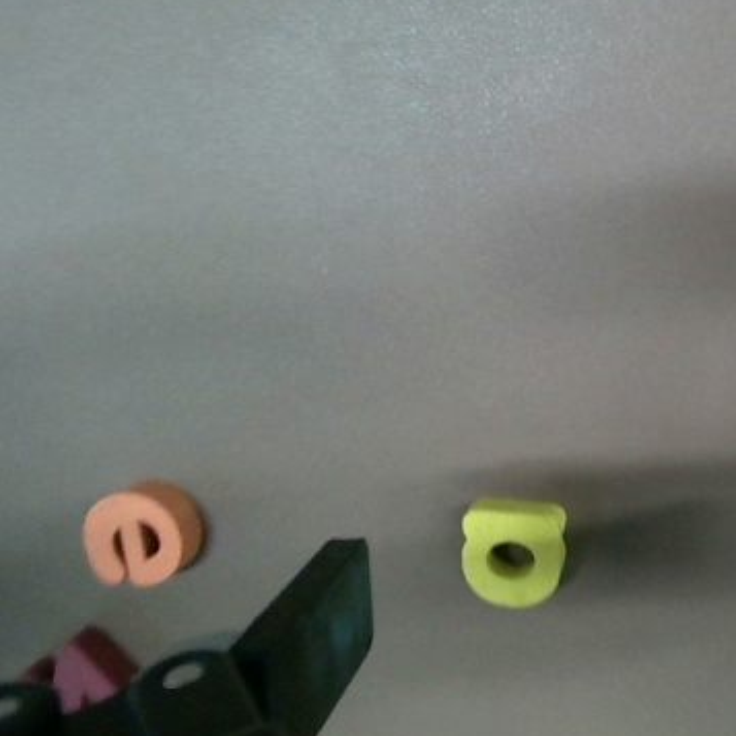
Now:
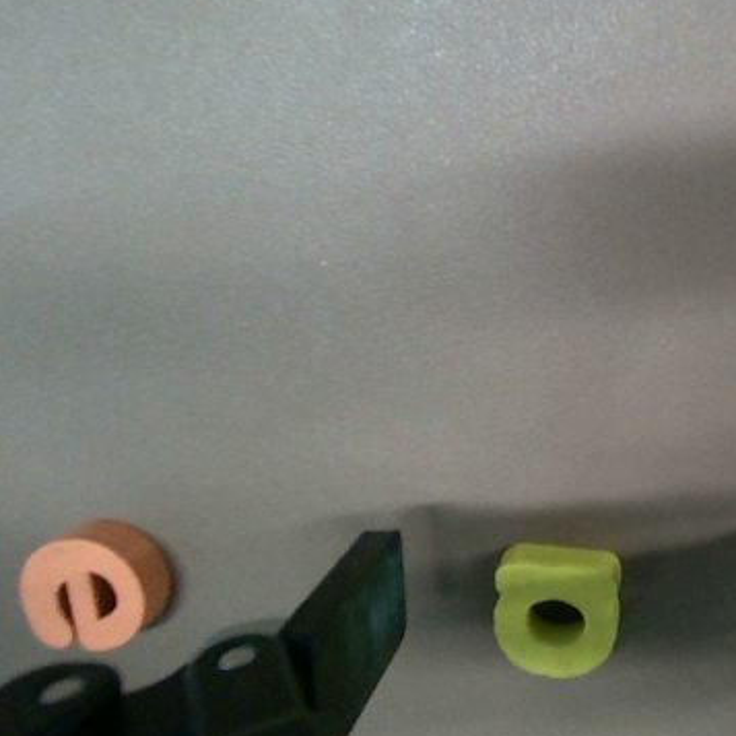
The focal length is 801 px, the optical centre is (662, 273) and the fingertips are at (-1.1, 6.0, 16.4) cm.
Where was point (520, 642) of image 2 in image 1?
[482, 576]
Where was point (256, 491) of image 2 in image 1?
[272, 456]
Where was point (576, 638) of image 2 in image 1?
[528, 573]
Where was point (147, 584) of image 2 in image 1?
[184, 532]
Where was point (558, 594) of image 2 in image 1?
[513, 538]
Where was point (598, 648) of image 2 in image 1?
[547, 581]
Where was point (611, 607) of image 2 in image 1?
[557, 548]
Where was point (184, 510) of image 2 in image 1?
[214, 471]
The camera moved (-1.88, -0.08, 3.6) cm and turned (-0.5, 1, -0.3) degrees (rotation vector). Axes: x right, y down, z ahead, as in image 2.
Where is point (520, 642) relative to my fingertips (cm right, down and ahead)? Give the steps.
Match in image 1: (482, 576)
Lens distortion: small
Without the rotation = (482, 576) rotated by (0.5, -1, 0.3) degrees = (466, 568)
Shift in y = 568 − 642 = -74 px
Pixels from centre = 568 − 273 = 295 px
Depth = (focal length × move down − pixels from centre × move ahead) ÷ shift = (801 × (-0.08) − 295 × 3.6) ÷ (-74) = (-64.08 − 1062) ÷ (-74) = -1126.08 ÷ (-74) = 15.2 cm
Right of the camera = (x − centre x) × depth ÷ focal length = (520 − 662) × 15.2 ÷ 801 = -2.7 cm
Down from the camera = (y − centre y) × depth ÷ focal length = (642 − 273) × 15.2 ÷ 801 = 7.0 cm
Offset = (right, down, depth) − fingertips = (-2.7, 7.0, 15.2) − (-1.1, 6.0, 16.4) = (-1.6, 1.0, -1.2) cm
Between the fingers? yes
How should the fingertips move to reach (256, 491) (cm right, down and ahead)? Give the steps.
Match in image 1: (272, 456)
Lens distortion: small
Without the rotation = (272, 456) rotated by (0.5, -1, 0.3) degrees = (254, 448)
Shift in y = 448 − 491 = -43 px
Pixels from centre = 448 − 273 = 175 px
Depth = (focal length × move down − pixels from centre × move ahead) ÷ shift = (801 × (-0.08) − 175 × 3.6) ÷ (-43) = (-64.08 − 630) ÷ (-43) = -694.08 ÷ (-43) = 16.1 cm
Right of the camera = (x − centre x) × depth ÷ focal length = (256 − 662) × 16.1 ÷ 801 = -8.2 cm
Down from the camera = (y − centre y) × depth ÷ focal length = (491 − 273) × 16.1 ÷ 801 = 4.4 cm
Offset = (right, down, depth) − fingertips = (-8.2, 4.4, 16.1) − (-1.1, 6.0, 16.4) = (-7.1, -1.6, -0.3) cm
Between the fingers? no
